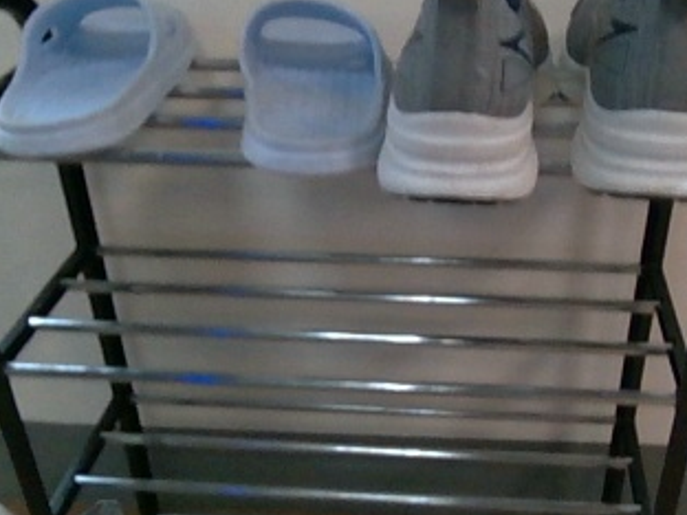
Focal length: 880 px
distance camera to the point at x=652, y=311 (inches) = 27.9
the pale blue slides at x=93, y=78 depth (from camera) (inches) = 23.1
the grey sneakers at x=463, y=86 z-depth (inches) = 18.8
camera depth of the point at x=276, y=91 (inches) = 20.1
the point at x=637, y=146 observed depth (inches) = 18.6
